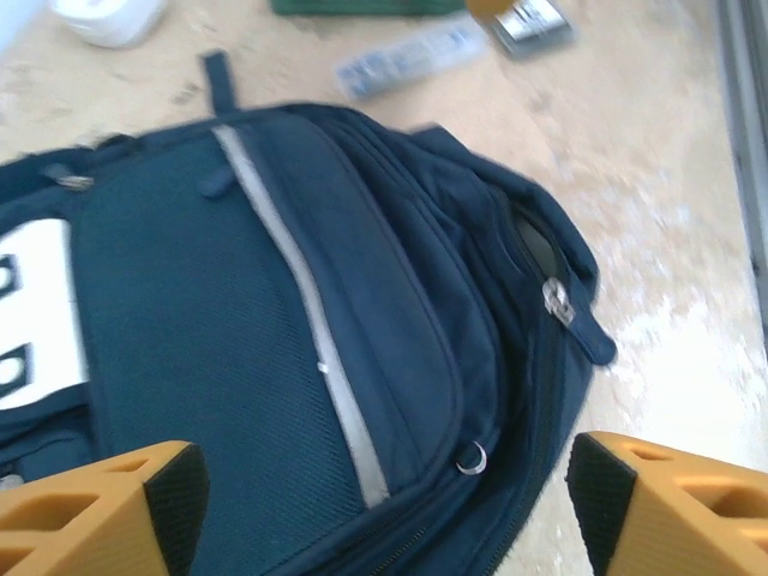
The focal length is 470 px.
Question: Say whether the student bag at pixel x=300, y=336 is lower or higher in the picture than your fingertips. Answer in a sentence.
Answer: The student bag at pixel x=300, y=336 is higher in the picture.

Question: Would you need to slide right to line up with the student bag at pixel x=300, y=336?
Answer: No.

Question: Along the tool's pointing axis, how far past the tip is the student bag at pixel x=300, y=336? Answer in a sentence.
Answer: Depth-wise, along the approach, the student bag at pixel x=300, y=336 lies in front of the fingers by 11.3 cm.

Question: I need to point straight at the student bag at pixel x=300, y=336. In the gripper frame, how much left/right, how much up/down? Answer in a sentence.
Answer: To center the student bag at pixel x=300, y=336 on the tool axis, the gripper moves 3.8 cm to the left and 4.3 cm down.

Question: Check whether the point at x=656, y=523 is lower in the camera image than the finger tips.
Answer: Yes.

